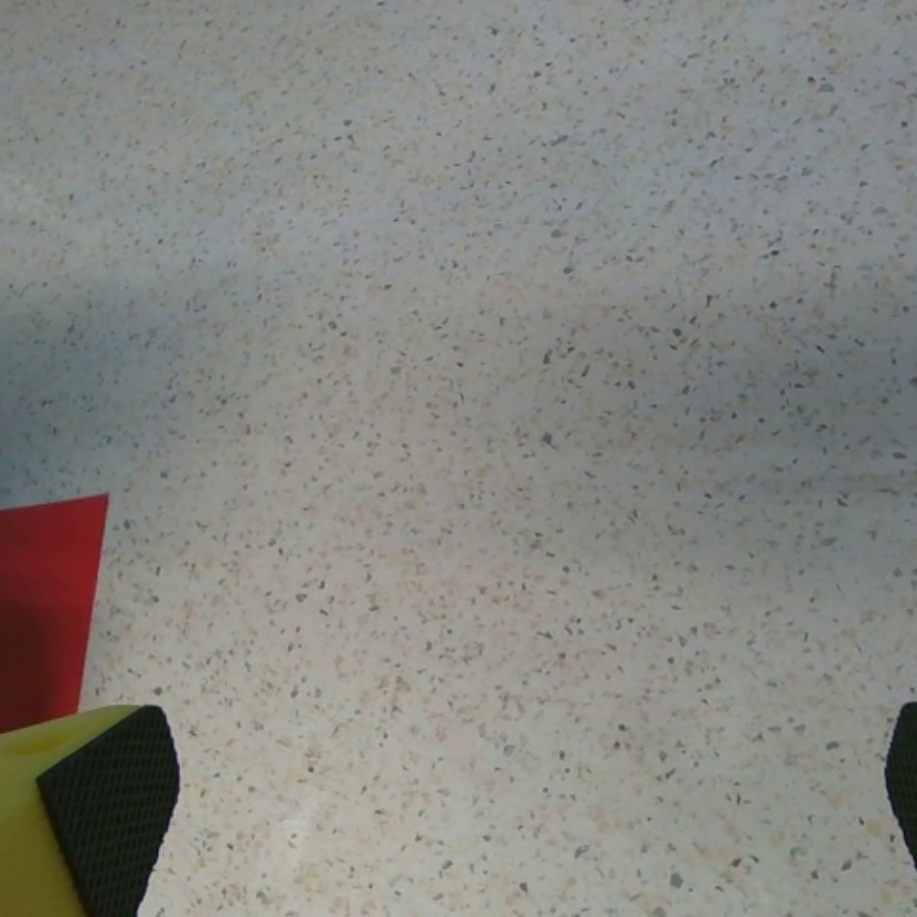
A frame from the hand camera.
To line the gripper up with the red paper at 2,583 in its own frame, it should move 23.7 cm left and 12.4 cm down.
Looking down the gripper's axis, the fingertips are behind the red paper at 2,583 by 20.8 cm.
